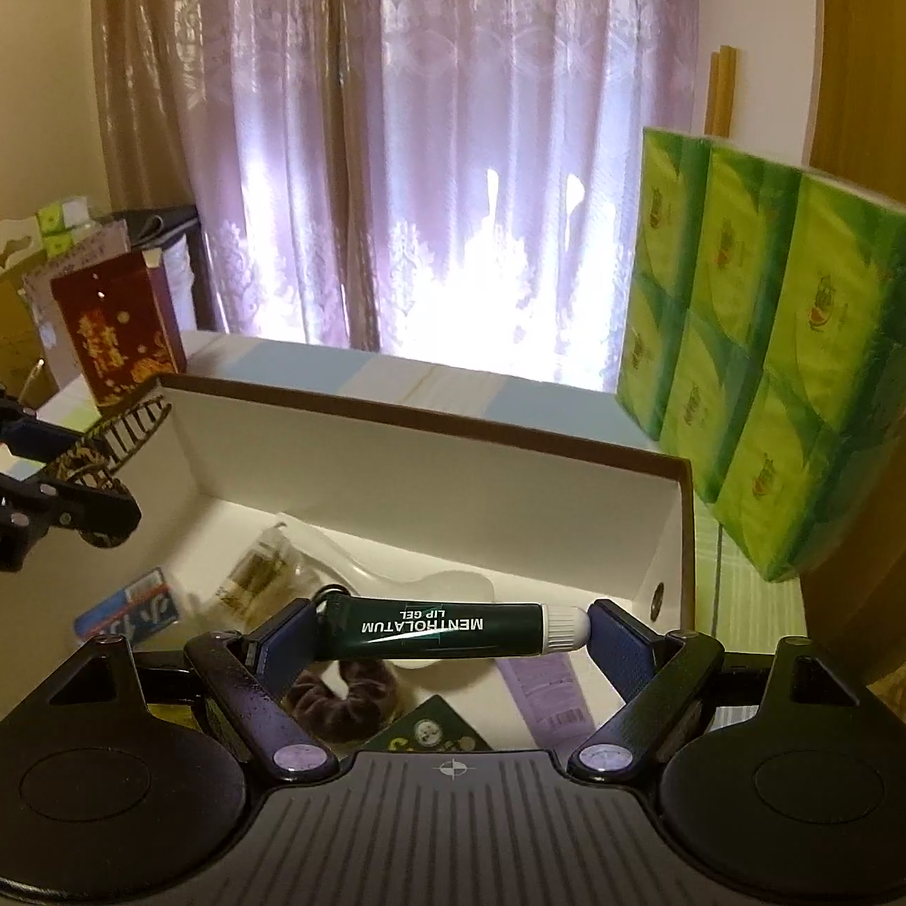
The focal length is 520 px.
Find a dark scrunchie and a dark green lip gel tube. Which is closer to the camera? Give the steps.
Dark scrunchie: at (332, 718), depth ≈ 22.4 cm
Dark green lip gel tube: at (358, 627), depth ≈ 13.5 cm
Depths: 13.5 < 22.4
Closer to the camera: dark green lip gel tube
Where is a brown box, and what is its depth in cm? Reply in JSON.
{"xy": [114, 306], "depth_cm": 40.4}
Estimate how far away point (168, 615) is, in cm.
26.3
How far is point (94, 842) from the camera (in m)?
0.03
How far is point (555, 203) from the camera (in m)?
1.11
